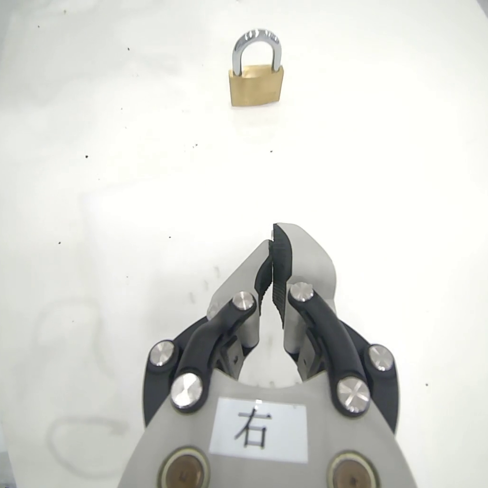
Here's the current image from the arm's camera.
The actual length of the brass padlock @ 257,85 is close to 2.3 inches.
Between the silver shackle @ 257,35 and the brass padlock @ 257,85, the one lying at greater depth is the brass padlock.
